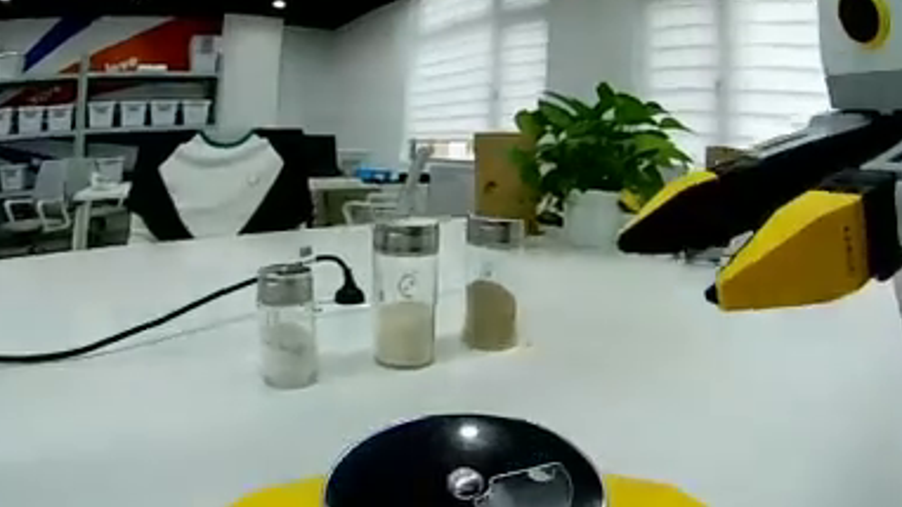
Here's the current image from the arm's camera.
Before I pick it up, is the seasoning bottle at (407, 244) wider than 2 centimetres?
Yes
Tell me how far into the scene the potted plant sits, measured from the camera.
Roughly 99.1 centimetres.
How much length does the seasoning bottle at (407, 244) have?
close to 12.2 centimetres
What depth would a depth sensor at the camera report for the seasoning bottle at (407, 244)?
Estimated at 39.0 centimetres.
